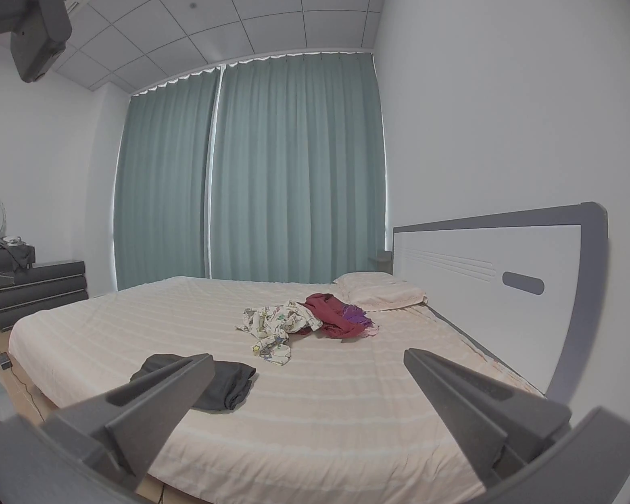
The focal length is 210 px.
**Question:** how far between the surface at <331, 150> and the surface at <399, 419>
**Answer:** About 207.5 cm.

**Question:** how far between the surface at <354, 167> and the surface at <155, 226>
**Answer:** About 231.4 cm.

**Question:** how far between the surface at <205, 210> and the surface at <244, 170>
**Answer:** About 58.9 cm.

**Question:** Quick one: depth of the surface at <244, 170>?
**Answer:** About 196.6 cm.

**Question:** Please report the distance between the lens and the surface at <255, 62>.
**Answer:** About 186.4 cm.

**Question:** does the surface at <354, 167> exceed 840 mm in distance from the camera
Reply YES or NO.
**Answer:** YES.

